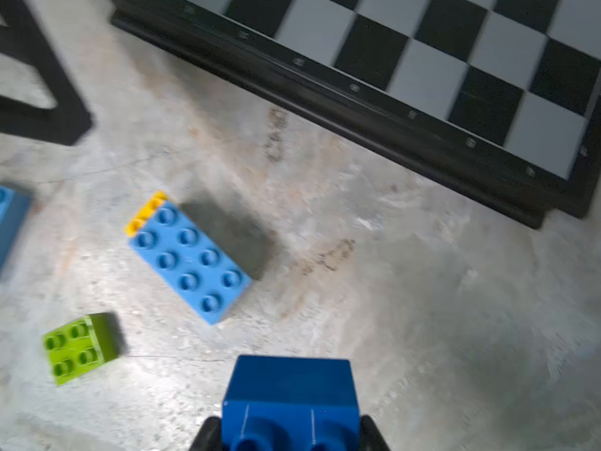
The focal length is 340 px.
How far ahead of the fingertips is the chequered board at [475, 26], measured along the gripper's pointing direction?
192 mm
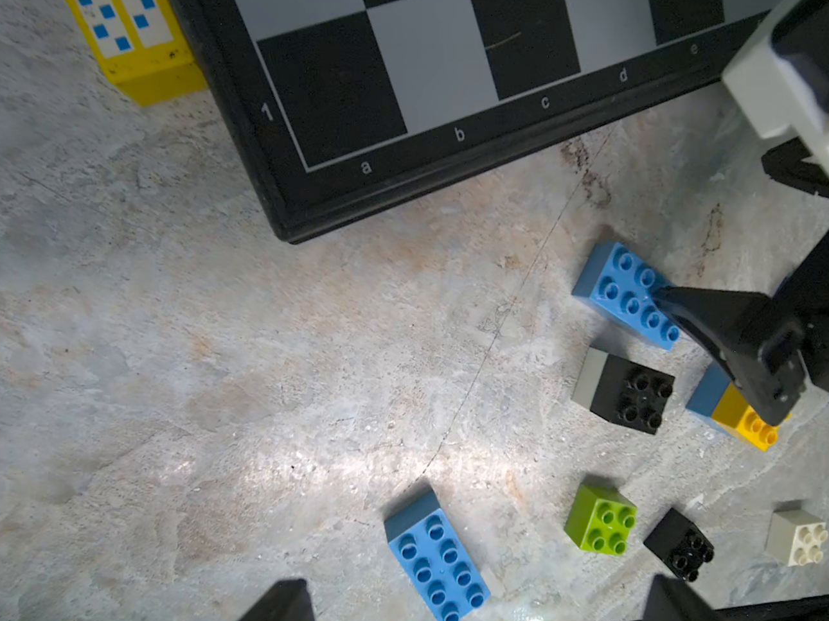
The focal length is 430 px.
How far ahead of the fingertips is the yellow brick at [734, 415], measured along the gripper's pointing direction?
149 mm
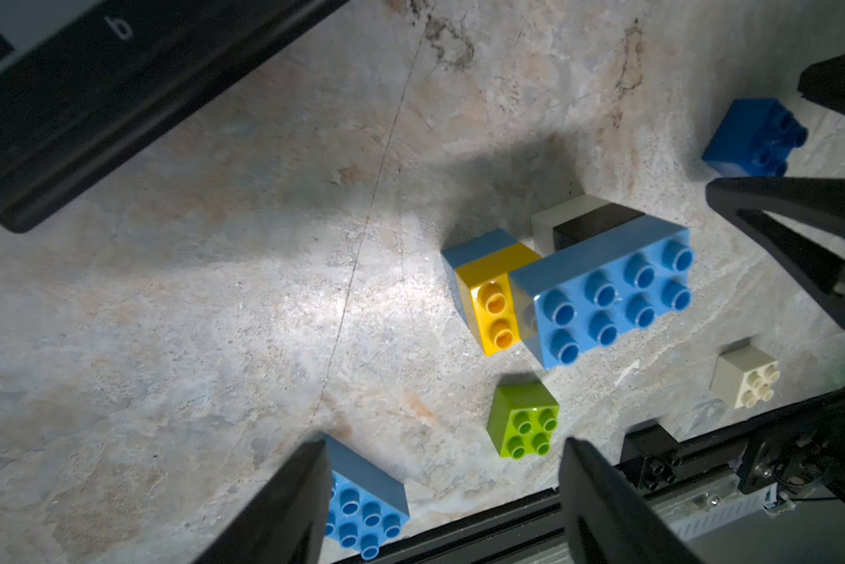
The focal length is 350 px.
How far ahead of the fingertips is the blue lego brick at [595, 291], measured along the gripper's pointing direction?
39 mm
